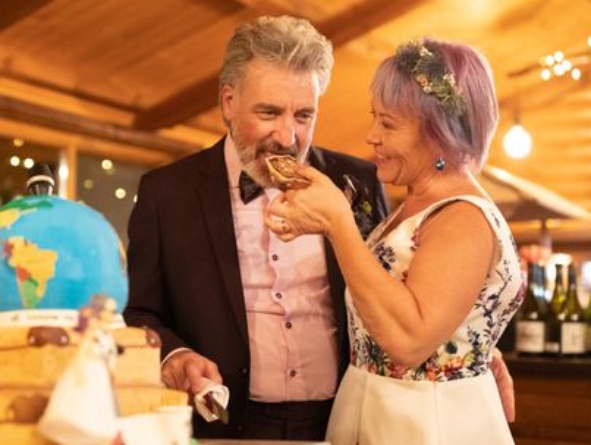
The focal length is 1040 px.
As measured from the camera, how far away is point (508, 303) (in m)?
2.01

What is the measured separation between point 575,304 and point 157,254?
9.68 feet

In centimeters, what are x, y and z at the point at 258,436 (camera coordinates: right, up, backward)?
(-8, -47, -228)

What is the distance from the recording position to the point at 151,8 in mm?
7555

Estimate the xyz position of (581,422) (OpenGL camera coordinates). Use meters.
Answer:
(1.13, -0.79, -4.20)

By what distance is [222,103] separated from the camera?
8.14 ft

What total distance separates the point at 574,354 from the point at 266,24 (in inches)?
102

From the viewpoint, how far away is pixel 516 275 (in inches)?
78.6

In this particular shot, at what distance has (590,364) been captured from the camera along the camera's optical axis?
418 cm

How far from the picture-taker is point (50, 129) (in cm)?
799

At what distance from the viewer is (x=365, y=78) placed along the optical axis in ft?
33.3

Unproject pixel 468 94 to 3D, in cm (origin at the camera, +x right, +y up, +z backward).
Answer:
(33, 25, -203)

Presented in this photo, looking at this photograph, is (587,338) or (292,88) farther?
(587,338)

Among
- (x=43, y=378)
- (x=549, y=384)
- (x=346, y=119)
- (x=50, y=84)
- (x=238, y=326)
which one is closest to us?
(x=43, y=378)

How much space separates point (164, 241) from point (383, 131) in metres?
0.62

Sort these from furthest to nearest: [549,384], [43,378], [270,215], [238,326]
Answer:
[549,384]
[238,326]
[270,215]
[43,378]

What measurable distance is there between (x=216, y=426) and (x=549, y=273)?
308 cm

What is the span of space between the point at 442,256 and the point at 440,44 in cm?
47

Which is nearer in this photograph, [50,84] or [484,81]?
[484,81]

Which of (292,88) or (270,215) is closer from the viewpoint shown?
(270,215)

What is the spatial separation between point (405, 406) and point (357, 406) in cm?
11

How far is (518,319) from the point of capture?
4.78 m

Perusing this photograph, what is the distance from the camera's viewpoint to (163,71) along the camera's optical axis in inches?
334
